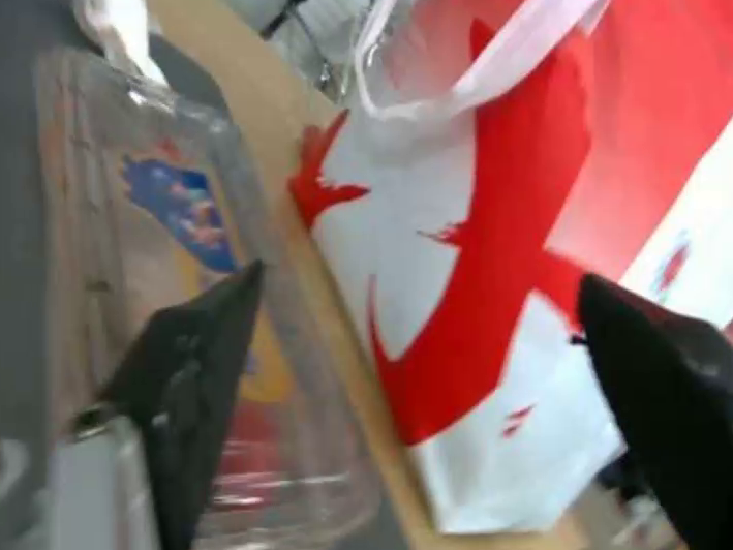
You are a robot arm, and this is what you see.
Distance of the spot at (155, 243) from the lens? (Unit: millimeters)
I'd say 266 mm.

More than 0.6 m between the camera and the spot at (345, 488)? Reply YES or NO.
NO

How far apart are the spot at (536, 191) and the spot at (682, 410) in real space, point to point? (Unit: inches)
Just about 7.9 in.

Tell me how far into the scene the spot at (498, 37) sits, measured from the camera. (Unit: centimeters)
That's 26.6 cm.

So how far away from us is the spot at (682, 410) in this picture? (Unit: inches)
3.8 in, roughly.

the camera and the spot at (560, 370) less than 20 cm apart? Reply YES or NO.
NO

